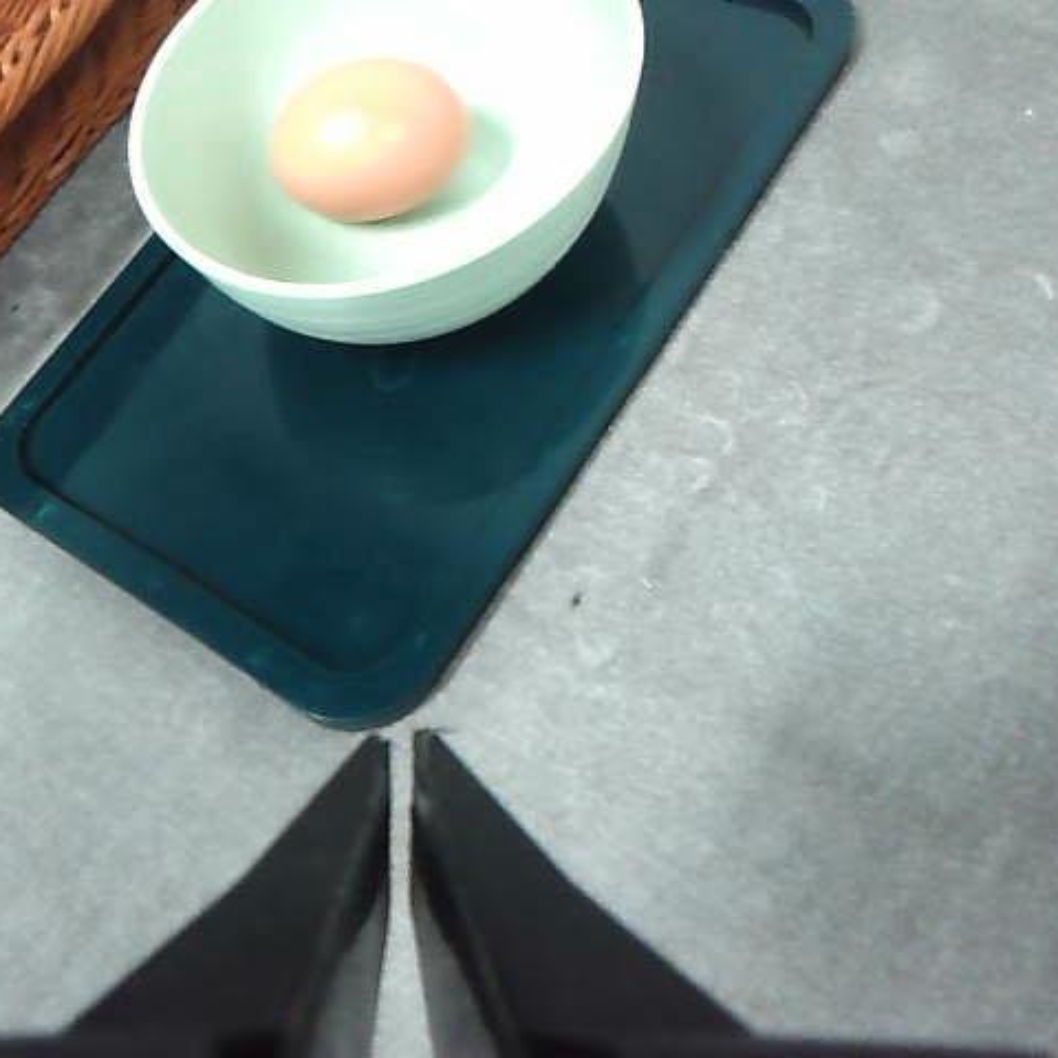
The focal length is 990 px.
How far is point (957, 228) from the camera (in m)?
0.27
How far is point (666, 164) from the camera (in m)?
0.29
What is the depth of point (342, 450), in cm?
27.9
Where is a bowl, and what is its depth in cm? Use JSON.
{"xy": [382, 199], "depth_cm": 27.9}
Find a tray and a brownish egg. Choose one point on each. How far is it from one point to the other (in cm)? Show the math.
Tray: at (336, 505), depth ≈ 27.3 cm
Brownish egg: at (366, 139), depth ≈ 27.3 cm
Gap in the image plane ≈ 10.0 cm
Depth gap = 27.3 - 27.3 = 0.0 cm
Straight-line distance = √(gap in the image plane² + depth gap²) = √(10.0² + 0.0²) = 10.0 cm
